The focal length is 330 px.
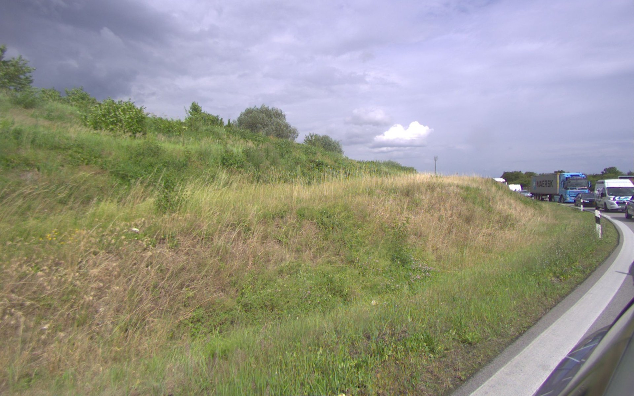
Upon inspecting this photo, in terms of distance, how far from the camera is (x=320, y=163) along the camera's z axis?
2012cm

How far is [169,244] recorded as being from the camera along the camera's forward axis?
533 cm

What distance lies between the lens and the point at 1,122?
407 inches

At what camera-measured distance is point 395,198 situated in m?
12.1

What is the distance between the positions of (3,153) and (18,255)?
690 centimetres

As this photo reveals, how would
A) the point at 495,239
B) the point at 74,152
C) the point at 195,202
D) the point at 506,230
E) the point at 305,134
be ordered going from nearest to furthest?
the point at 195,202 → the point at 74,152 → the point at 495,239 → the point at 506,230 → the point at 305,134

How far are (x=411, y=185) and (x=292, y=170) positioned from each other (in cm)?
662

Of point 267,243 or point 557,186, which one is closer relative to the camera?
point 267,243

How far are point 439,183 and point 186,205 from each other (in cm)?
1179

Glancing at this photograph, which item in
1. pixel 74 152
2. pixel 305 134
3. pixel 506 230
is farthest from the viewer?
pixel 305 134

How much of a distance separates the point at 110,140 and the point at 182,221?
936cm

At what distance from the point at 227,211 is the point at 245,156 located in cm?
919

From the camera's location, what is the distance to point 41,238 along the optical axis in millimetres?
4608

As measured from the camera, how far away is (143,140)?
14570mm

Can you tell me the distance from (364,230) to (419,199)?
4800 millimetres

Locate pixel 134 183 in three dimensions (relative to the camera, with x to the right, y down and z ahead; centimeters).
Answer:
(-556, -31, 1022)

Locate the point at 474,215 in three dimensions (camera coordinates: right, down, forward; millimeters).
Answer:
(6859, 854, 13884)

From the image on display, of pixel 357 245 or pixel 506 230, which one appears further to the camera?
pixel 506 230

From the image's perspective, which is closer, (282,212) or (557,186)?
(282,212)

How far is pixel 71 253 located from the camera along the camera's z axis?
4.24 meters

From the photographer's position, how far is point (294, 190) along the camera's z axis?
393 inches

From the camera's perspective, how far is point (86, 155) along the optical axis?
10554mm

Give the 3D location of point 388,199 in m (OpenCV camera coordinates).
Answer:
(2.65, 0.17, 11.51)
